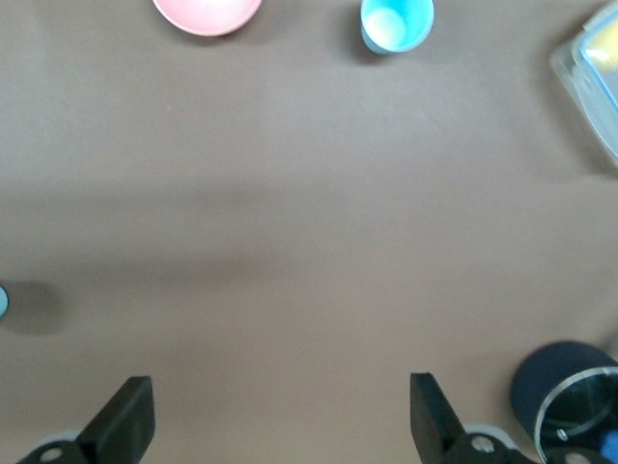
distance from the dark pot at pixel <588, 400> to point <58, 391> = 73.3 centimetres
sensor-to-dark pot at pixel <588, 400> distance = 57.1 centimetres
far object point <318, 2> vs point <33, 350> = point <33, 350>
